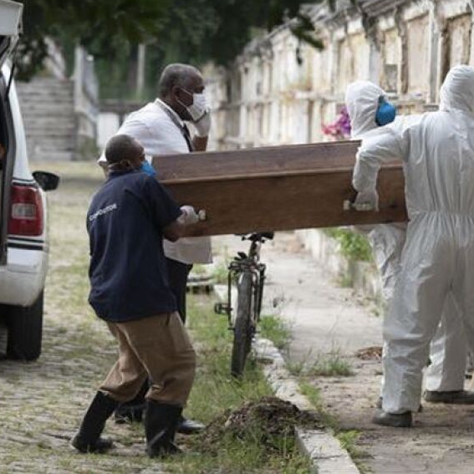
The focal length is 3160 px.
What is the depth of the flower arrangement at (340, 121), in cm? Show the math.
Edges: (341, 105), (341, 140)
Physical size ≈ 31.5 cm
Size in the image = 140 − 105 = 35 px
Depth = focal length × physical size / size in the image = 3160 × 31.5 / 35 = 2844.0 cm
